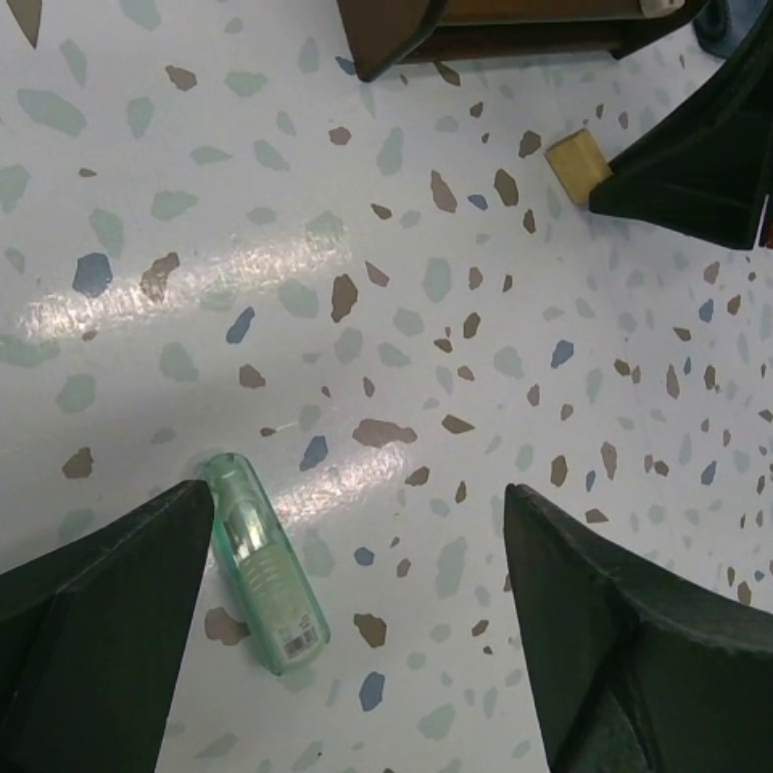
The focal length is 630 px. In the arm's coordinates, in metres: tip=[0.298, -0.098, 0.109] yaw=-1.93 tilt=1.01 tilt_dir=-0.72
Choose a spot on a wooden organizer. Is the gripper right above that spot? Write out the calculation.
Wooden organizer: pixel (392, 31)
Going straight down, the gripper lands at: (240, 474)
Gap right in the image ≈ 0.050 m
Gap up in the image ≈ 0.172 m
Image right, in the arm's axes = (cos(yaw), sin(yaw)) = (cos(-1.93), sin(-1.93)) = (-0.352, -0.936)
Image up, in the arm's axes = (-sin(yaw), cos(yaw)) = (0.936, -0.352)
Move = gap right × image right + gap up × image up = 0.050 × (-0.352, -0.936) + 0.172 × (0.936, -0.352) = (0.143, -0.107) m
New position = tip + move = (0.298, -0.098) + (0.143, -0.107) = (0.441, -0.205) m
Distance to move = √(0.143² + (-0.107)²) = 0.179 m
Lined up (within 0.02 m)? 0.179 ≥ 0.02, so no
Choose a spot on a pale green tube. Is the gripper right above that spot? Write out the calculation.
Pale green tube: pixel (253, 548)
Going straight down, the gripper lands at: (240, 474)
Gap right in the image ≈ 0.005 m
Gap up in the image ≈ -0.027 m
Image right, in the arm's axes = (cos(yaw), sin(yaw)) = (cos(-1.93), sin(-1.93)) = (-0.352, -0.936)
Image up, in the arm's axes = (-sin(yaw), cos(yaw)) = (0.936, -0.352)
Move = gap right × image right + gap up × image up = 0.005 × (-0.352, -0.936) + (-0.027) × (0.936, -0.352) = (-0.027, 0.005) m
New position = tip + move = (0.298, -0.098) + (-0.027, 0.005) = (0.271, -0.093) m
Distance to move = √((-0.027)² + 0.005²) = 0.027 m
Lined up (within 0.02 m)? 0.027 ≥ 0.02, so no
